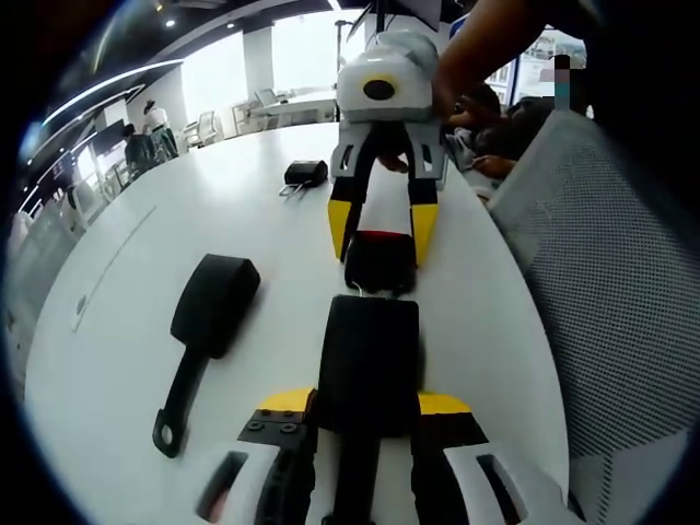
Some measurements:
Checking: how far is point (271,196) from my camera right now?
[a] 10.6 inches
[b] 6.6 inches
[a]

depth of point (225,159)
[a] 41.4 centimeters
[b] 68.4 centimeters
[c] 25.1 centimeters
[a]

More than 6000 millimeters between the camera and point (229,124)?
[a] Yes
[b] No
[b]

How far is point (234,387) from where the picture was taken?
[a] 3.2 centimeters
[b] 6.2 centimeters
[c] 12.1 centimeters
[c]

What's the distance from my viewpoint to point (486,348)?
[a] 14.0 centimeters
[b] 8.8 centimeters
[a]

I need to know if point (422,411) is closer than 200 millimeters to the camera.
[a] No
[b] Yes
[b]

